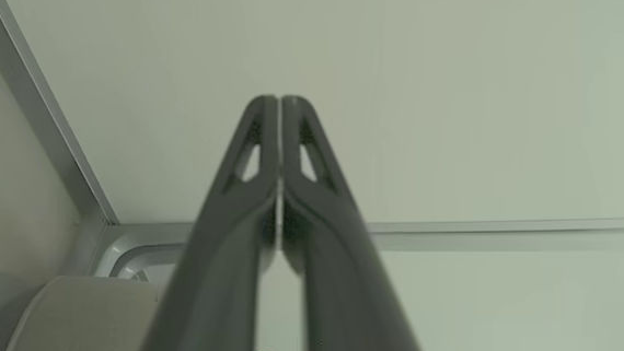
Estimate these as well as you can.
- Is it point 602,30 or point 359,145 that's farther from the camera?
- Point 359,145.
- Looking at this photo, what's the depth of point 600,307 in inches?
- 39.7 inches.
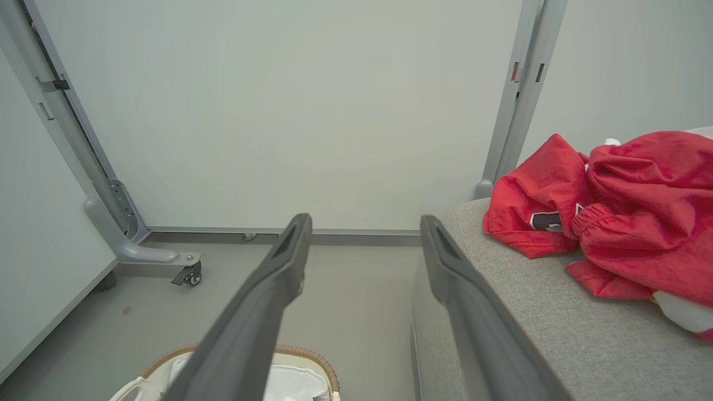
- Is it point 372,202 or point 434,355 that's farther from the camera?
- Point 372,202.
- Looking at this photo, what's the depth of point 118,88 in inches?
- 23.2 inches.
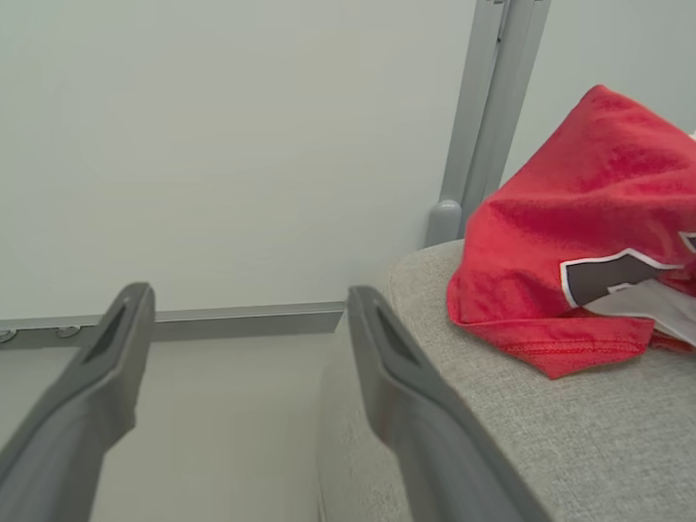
- Is it point 182,421 or point 513,337 that's farther from the camera?
- Point 182,421.
- Looking at this photo, what's the depth of point 49,181 in inches?
- 20.8 inches.
